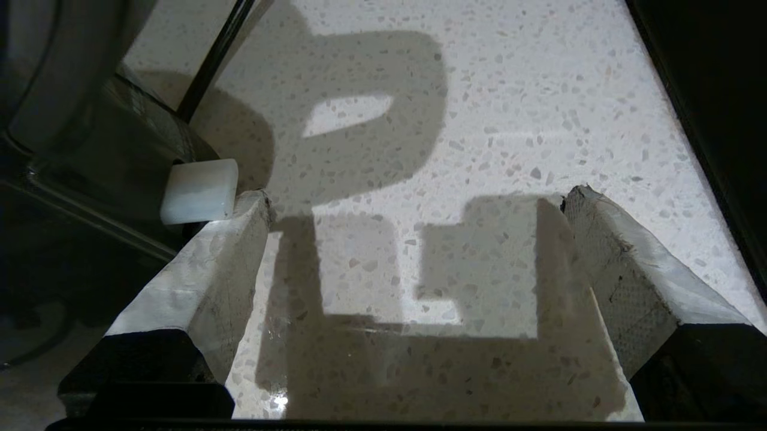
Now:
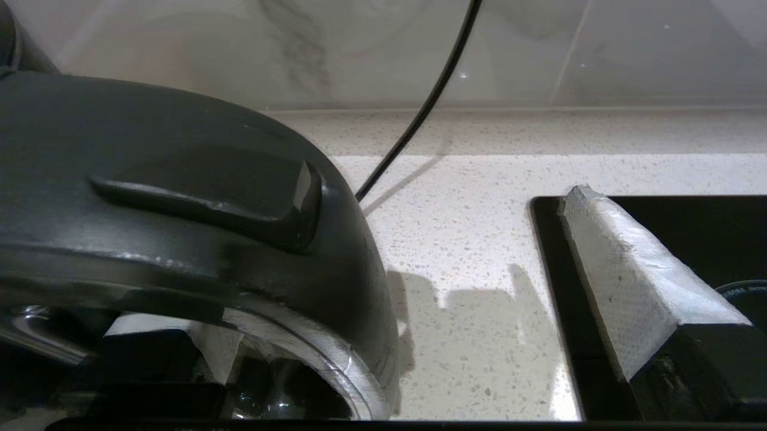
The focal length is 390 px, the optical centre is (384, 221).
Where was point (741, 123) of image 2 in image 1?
out of view
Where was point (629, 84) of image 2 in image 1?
out of view
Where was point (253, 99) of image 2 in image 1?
out of view
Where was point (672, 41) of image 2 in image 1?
out of view
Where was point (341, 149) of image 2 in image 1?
out of view
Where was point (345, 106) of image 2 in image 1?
out of view
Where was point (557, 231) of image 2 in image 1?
out of view
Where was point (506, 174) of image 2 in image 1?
out of view
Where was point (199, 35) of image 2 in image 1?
out of view
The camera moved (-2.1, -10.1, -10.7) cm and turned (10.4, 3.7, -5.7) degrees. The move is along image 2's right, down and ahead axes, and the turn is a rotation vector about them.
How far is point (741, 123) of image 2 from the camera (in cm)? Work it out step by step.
In image 1: out of view, so can't triangulate
Estimated depth ≈ 34.8 cm
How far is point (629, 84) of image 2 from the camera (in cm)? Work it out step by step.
In image 1: out of view, so can't triangulate
Estimated depth ≈ 32.3 cm
